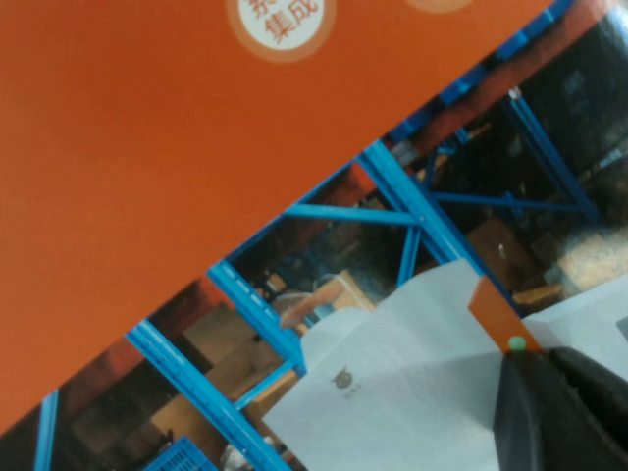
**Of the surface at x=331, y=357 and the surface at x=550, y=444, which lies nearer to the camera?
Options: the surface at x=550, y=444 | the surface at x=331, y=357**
the surface at x=550, y=444

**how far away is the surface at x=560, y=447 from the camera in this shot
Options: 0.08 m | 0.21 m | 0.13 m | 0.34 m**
0.08 m

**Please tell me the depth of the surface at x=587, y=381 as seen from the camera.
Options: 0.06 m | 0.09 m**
0.09 m

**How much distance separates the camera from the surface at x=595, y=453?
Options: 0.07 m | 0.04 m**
0.07 m

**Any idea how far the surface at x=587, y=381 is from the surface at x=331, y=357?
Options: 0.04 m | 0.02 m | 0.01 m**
0.04 m

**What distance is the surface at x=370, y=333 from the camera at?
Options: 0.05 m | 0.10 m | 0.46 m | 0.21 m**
0.10 m

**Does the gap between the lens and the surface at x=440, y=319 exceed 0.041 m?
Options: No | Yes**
Yes

